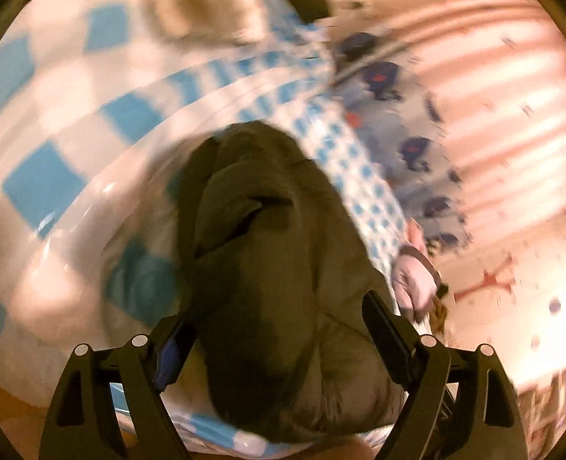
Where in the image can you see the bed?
[61, 146]

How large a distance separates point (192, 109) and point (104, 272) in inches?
8.17

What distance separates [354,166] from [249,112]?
1.745ft

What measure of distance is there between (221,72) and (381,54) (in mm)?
872

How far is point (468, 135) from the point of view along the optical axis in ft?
2.847

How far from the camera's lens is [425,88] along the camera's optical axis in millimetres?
789

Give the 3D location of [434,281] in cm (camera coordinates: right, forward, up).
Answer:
(74.4, 92.7, -25.3)

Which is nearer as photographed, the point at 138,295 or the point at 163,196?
the point at 138,295

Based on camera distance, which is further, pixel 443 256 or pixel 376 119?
pixel 443 256

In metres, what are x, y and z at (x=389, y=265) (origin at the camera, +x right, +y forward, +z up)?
(0.430, 0.851, -0.145)

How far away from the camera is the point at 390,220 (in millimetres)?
942

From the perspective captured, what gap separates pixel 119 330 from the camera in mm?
110

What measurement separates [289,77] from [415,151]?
2.865 ft

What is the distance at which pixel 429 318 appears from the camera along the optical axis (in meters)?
1.198

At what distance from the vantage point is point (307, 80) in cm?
61.0

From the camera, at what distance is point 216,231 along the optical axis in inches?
5.63

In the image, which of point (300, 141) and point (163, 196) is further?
point (300, 141)

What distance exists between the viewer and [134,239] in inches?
5.55

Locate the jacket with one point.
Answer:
(270, 280)
